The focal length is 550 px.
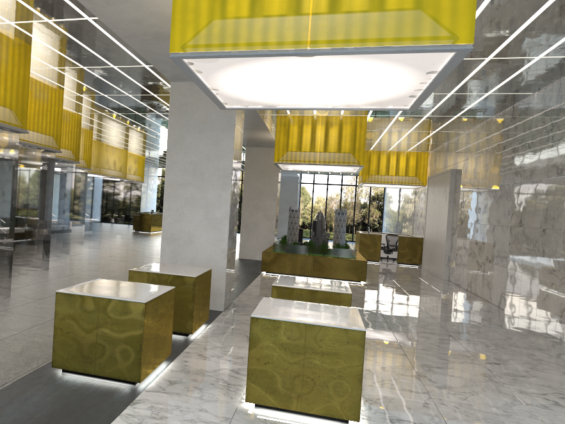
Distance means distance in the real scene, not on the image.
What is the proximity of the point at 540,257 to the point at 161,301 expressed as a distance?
10.9 metres

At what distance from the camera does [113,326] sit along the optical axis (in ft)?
22.5

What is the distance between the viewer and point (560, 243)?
14320mm

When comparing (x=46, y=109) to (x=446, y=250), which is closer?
(x=46, y=109)

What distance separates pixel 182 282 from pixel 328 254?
12.0m

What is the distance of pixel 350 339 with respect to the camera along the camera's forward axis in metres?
6.66

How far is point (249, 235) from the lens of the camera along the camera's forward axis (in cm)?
2670

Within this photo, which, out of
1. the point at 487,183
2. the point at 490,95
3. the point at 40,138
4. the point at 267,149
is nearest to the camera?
the point at 40,138

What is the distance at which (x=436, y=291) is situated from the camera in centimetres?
2071

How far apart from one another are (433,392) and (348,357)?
8.21 feet

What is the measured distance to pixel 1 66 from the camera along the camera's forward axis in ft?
34.4

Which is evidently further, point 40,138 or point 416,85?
point 40,138

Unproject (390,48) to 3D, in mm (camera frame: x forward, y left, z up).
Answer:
(6049, -1051, 1656)

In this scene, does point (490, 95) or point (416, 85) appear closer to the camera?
point (416, 85)

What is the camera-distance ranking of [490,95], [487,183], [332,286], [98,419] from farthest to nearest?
[487,183]
[490,95]
[332,286]
[98,419]

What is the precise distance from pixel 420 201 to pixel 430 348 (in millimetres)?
22316

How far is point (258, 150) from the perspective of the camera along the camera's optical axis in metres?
26.7

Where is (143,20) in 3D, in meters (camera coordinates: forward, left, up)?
(8.55, 2.16, 3.09)

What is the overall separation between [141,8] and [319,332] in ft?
17.4

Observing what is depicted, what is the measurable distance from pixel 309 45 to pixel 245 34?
689 mm

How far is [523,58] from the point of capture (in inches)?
515

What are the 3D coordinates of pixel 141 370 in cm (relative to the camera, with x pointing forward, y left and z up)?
(685, 178, -205)

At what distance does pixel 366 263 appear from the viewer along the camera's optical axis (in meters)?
20.8
